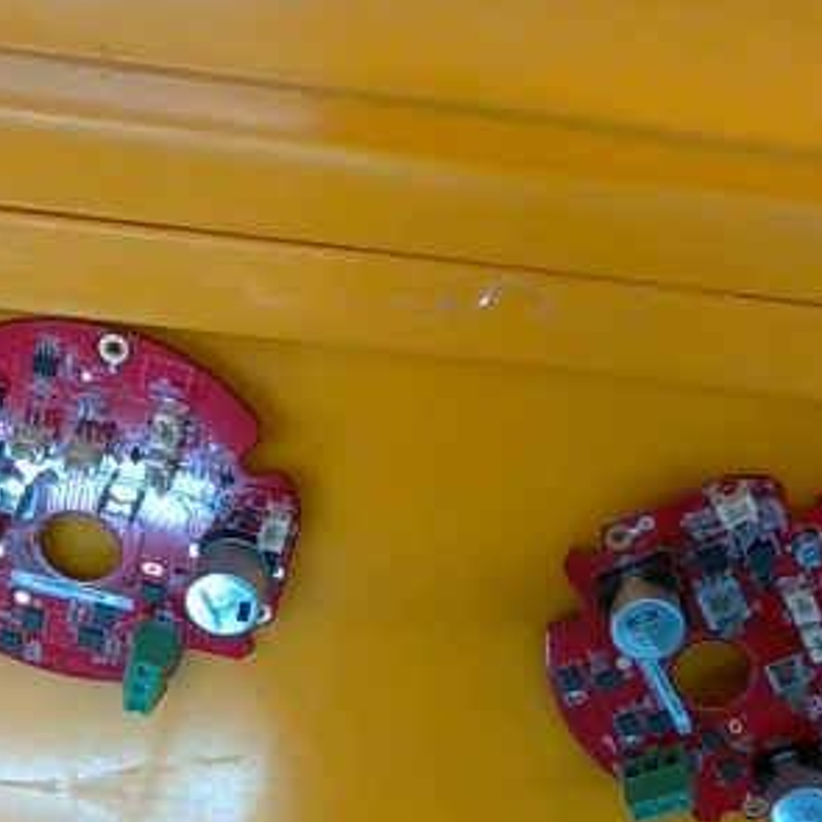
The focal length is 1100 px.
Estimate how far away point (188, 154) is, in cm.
16.2
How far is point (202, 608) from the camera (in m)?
0.238
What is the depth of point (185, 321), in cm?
17.1
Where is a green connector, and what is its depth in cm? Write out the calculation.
Pixel: (154, 658)
Edges: (141, 711), (161, 618)
Apparent size = √((161 - 141)² + (711 - 618)²) = 95 px
True size ≈ 2.1 cm
Distance from the camera = focal length · true size / apparent size = 1100 · 2.1 / 95 = 24.3 cm
